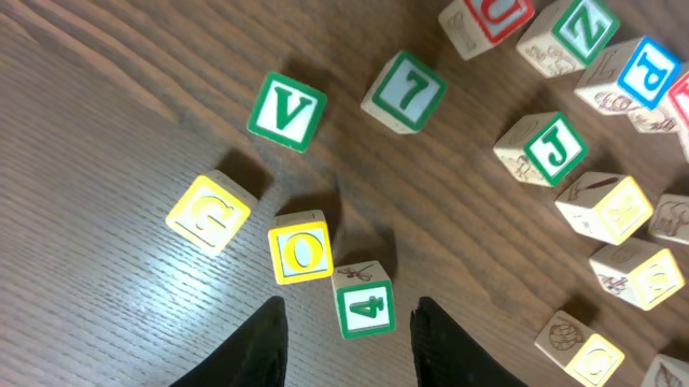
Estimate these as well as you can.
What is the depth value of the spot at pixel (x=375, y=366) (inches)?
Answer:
8.9
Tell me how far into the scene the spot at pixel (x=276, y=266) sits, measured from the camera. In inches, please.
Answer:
6.9
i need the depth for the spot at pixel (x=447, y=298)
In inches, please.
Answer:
8.8
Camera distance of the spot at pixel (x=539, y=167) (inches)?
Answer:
7.4
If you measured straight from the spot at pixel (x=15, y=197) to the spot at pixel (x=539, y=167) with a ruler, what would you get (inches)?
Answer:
11.0
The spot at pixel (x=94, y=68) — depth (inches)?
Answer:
7.0
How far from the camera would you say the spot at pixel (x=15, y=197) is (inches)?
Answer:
7.2
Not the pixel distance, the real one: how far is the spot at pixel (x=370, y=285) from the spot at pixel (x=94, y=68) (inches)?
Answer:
7.2
